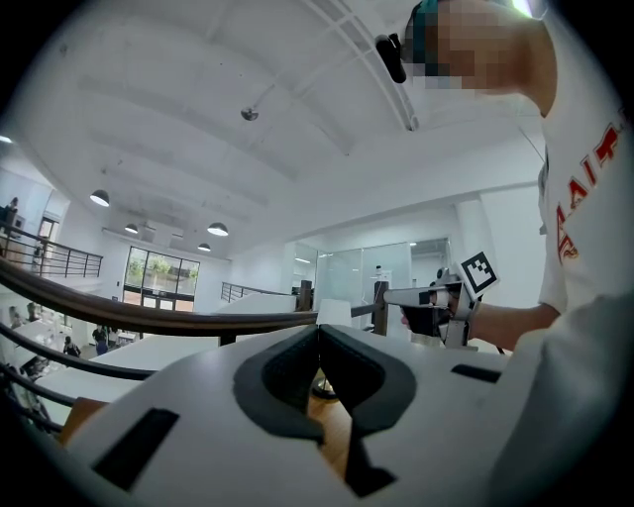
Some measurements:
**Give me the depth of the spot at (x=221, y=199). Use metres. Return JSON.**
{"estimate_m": 3.735}

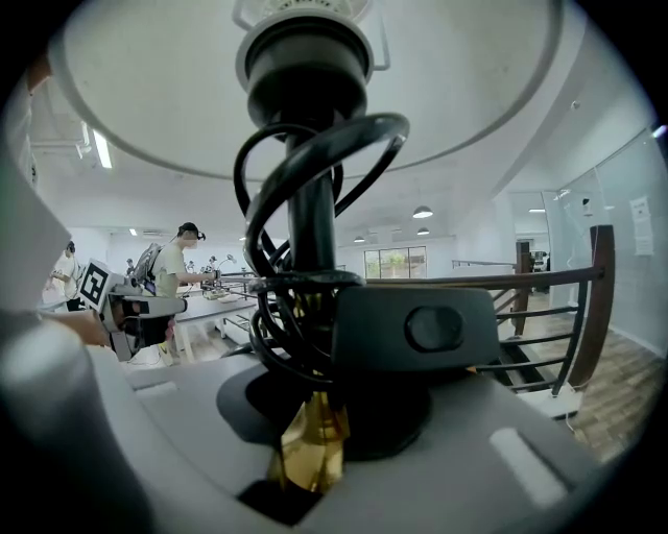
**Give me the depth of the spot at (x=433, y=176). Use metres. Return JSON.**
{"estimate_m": 3.494}

